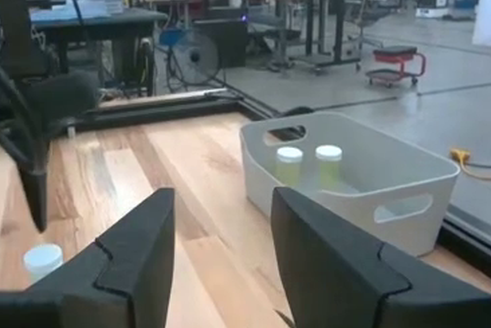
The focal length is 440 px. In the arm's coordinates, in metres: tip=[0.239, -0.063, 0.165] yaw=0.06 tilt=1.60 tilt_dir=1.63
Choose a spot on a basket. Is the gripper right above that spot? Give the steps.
Basket: pixel (391, 199)
Spot straight below the gripper: below the image
Offset right in the image ≈ 0.158 m
Offset up in the image ≈ 0.216 m
Image right, in the arm's axes = (cos(yaw), sin(yaw)) = (cos(0.06), sin(0.06)) = (0.998, 0.060)
Image up, in the arm's axes = (-sin(yaw), cos(yaw)) = (-0.060, 0.998)
Move = offset right × image right + offset up × image up = 0.158 × (0.998, 0.060) + 0.216 × (-0.060, 0.998) = (0.145, 0.225) m
New position = tip + move = (0.239, -0.063) + (0.145, 0.225) = (0.384, 0.162) m
Length of the move = √(0.145² + 0.225²) = 0.268 m
Lined up (within 0.02 m)? 0.268 ≥ 0.02, so no
